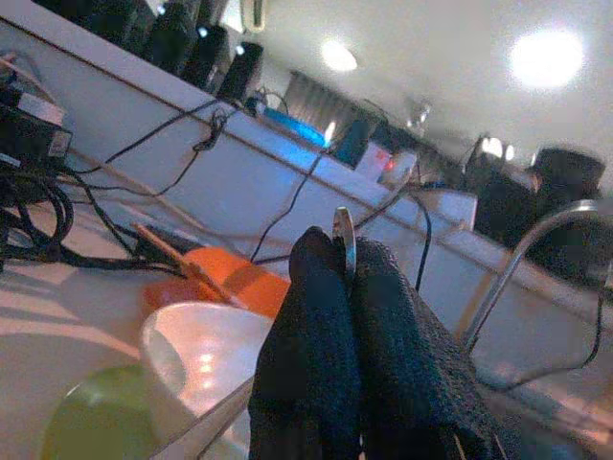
The actual distance between the spot at (45, 320) and the spot at (574, 315) is close to 29.6 in.
The spot at (64, 260) sits 14.3 in from the camera.
The distance between the lens and the spot at (100, 46) is 19.4 in.
The spot at (62, 158) has a depth from the camera of 19.2 in.
The depth of the spot at (45, 320) is 10.7 in.
